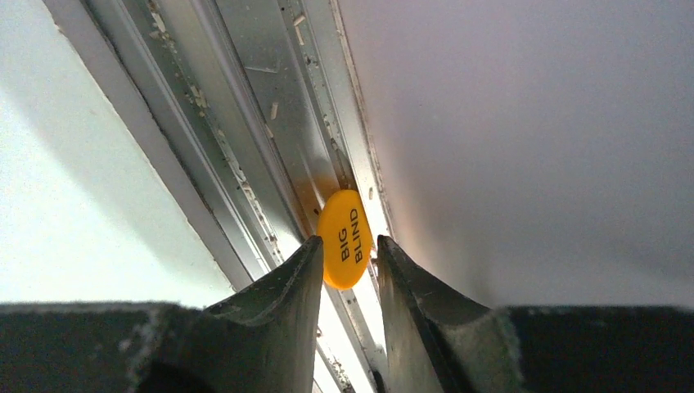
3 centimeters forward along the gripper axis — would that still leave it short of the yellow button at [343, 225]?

no

